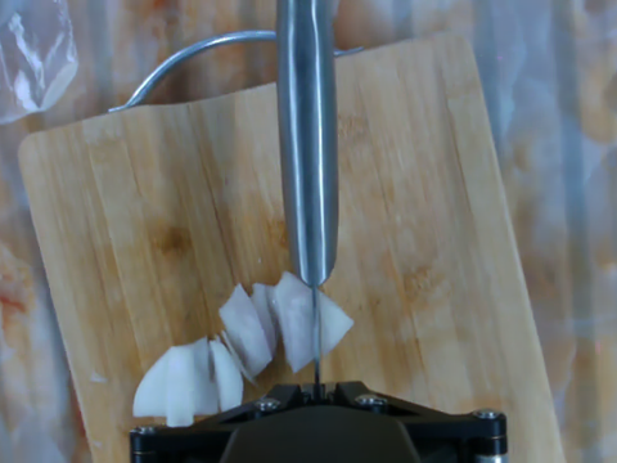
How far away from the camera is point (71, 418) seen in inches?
12.68

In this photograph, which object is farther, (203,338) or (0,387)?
(0,387)

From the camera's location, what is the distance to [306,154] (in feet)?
0.534

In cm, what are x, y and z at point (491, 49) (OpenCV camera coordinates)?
(9.3, -9.2, 29.5)

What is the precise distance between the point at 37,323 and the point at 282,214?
150 millimetres

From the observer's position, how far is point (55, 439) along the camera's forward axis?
0.323 meters

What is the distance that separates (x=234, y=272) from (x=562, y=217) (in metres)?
0.170

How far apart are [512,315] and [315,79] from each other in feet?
0.586

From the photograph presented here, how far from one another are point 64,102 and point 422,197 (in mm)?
193

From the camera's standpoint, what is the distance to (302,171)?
6.46 inches

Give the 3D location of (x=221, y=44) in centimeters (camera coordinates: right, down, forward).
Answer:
(-4.5, -9.6, 30.3)

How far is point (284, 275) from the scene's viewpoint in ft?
0.947

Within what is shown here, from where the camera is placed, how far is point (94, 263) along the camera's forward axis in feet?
0.981

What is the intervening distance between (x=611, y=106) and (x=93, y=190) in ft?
0.871

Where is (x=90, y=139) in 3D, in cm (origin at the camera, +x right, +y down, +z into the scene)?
(-11.0, -4.6, 29.7)

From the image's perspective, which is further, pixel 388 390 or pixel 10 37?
pixel 10 37

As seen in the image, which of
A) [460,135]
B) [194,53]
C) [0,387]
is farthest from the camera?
[0,387]

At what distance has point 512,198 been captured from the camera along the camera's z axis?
0.298m

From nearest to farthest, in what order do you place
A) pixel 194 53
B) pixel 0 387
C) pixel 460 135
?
pixel 460 135 < pixel 194 53 < pixel 0 387

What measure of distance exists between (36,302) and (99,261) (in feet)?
0.174

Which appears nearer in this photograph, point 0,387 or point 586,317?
point 586,317

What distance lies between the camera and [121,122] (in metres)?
0.295

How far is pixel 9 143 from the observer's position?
1.042 feet
